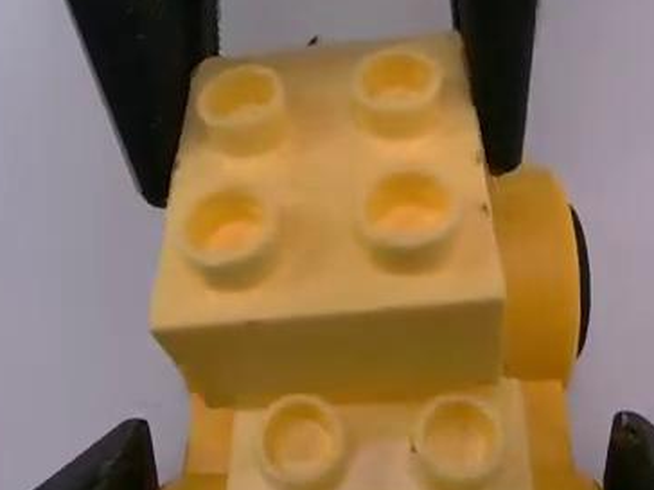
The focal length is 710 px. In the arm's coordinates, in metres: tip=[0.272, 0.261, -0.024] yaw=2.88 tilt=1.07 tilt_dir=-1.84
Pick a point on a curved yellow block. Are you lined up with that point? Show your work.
Curved yellow block: at (530, 205)
Spot straight below the gripper: (384, 458)
Gap right in the image ≈ 0.020 m
Gap up in the image ≈ 0.029 m
Image right, in the arm's axes = (cos(yaw), sin(yaw)) = (cos(2.88), sin(2.88)) = (-0.966, 0.259)
Image up, in the arm's axes = (-sin(yaw), cos(yaw)) = (-0.259, -0.966)
Move = gap right · image right + gap up · image up = 0.020 · (-0.966, 0.259) + 0.029 · (-0.259, -0.966) = (-0.027, -0.023) m
Goal = tip + move = (0.272, 0.261) + (-0.027, -0.023) = (0.245, 0.238) m
Length of the move = √((-0.027)² + (-0.023)²) = 0.035 m
Lined up (within 0.02 m)? 0.035 ≥ 0.02, so no
